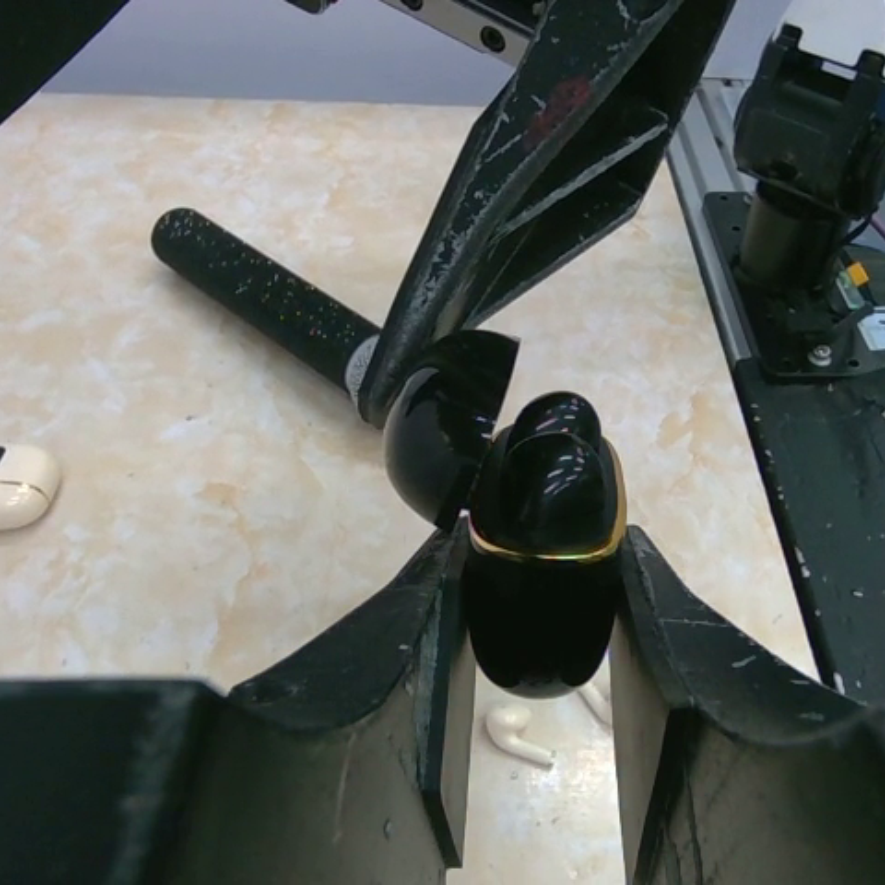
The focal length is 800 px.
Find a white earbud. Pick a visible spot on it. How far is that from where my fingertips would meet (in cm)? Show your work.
Where the fingertips would meet: at (540, 546), depth ~ 14.9 cm
White earbud: at (507, 718), depth ~ 31.7 cm
Forward = object depth - fingertip depth = 31.7 - 14.9 = 16.8 cm
Right of the fingertips ~ -1.3 cm
Down from the fingertips ~ 9.0 cm
Distance = sqrt(forward**2 + right**2 + down**2) = sqrt(16.8**2 + (-1.3)**2 + 9.0**2) = 19.1 cm
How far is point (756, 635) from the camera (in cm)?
35.8
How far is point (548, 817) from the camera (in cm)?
30.0
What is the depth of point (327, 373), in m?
0.425
